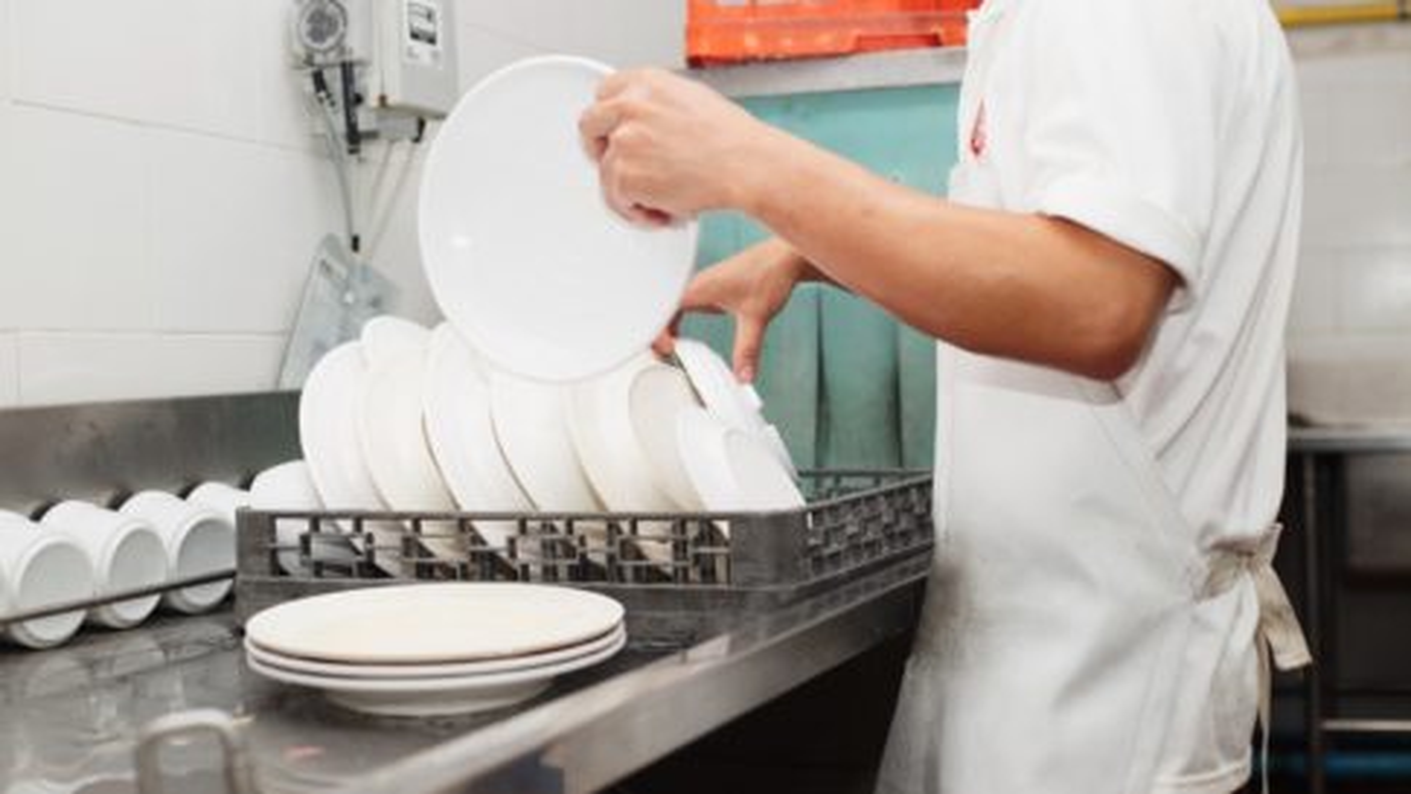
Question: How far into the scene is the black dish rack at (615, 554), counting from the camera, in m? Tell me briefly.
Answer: I'd estimate 1.7 m.

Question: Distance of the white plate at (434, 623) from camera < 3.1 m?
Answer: yes

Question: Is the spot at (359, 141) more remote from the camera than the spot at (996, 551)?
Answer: yes

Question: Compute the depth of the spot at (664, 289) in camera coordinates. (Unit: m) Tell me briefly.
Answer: Somewhere near 1.8 m.

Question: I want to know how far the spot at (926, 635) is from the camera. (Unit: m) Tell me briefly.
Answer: Depth: 1.8 m.

